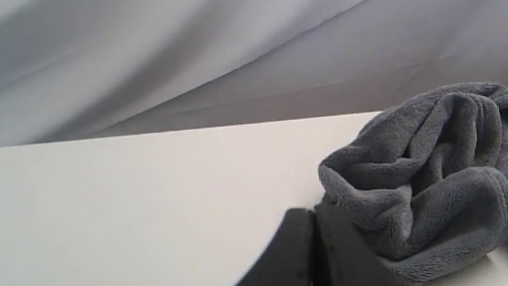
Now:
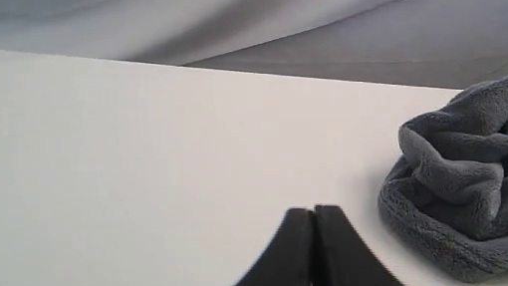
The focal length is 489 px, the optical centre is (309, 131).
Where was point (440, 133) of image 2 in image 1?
[353, 165]
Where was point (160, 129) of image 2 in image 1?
[92, 208]
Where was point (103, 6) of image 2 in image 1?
[18, 82]
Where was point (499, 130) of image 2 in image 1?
[402, 154]
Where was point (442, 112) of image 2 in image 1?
[353, 146]
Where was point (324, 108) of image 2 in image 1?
[250, 154]
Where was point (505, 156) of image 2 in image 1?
[411, 177]
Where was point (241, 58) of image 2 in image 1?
[168, 109]
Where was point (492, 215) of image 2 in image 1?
[405, 236]
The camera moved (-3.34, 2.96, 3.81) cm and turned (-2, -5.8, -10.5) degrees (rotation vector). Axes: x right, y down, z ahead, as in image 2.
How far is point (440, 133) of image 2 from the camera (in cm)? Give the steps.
Same point in image 1: (353, 165)
Lens distortion: small
With the camera's turn undone = (353, 165) rotated by (2, 5.8, 10.5) degrees = (398, 160)
Shift in x = 398 - 440 = -42 px
Pixels from centre = 398 - 309 = 89 px
Depth = (focal length * move right - pixels from centre * move ahead) / shift = (489 * (-3.34) - 89 * 3.81) / (-42) = (-1633.26 - 339.09) / (-42) = -1972.35 / (-42) = 47.0 cm
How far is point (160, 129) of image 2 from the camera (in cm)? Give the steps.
Same point in image 1: (92, 208)
Lens distortion: small
With the camera's turn undone = (92, 208) rotated by (2, 5.8, 10.5) degrees = (141, 153)
Shift in y = 153 - 129 = 24 px
Pixels from centre = 153 - 131 = 22 px
Depth = (focal length * move down - pixels from centre * move ahead) / shift = (489 * 2.96 - 22 * 3.81) / 24 = (1447.44 - 83.82) / 24 = 1363.62 / 24 = 56.8 cm
